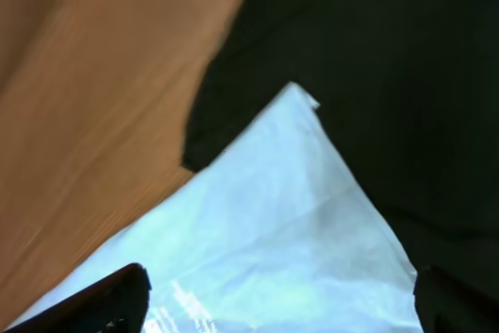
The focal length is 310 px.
**Question:** What about the black cloth near (435,113), within 0.1 meters of the jaw tips?
**Answer:** no

